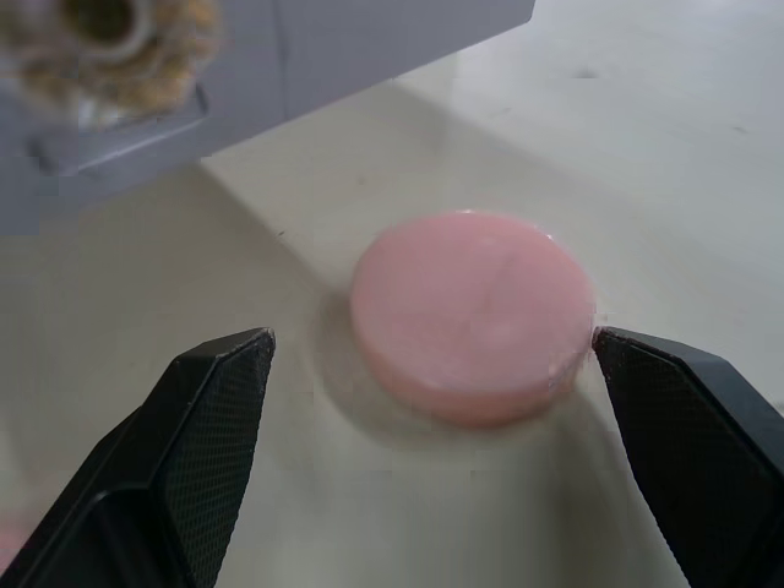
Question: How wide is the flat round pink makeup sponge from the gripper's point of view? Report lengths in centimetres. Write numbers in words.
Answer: Five centimetres.

